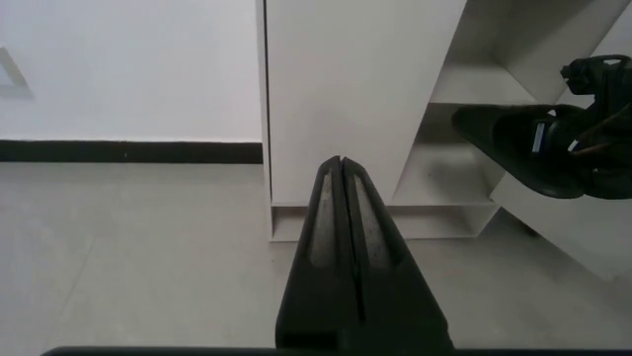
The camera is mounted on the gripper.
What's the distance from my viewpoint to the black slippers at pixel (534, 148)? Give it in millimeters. 418 mm
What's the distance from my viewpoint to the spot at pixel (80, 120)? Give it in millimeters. 773 mm
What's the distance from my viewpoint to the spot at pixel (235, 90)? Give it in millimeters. 758 mm
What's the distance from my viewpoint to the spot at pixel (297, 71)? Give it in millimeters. 462 mm
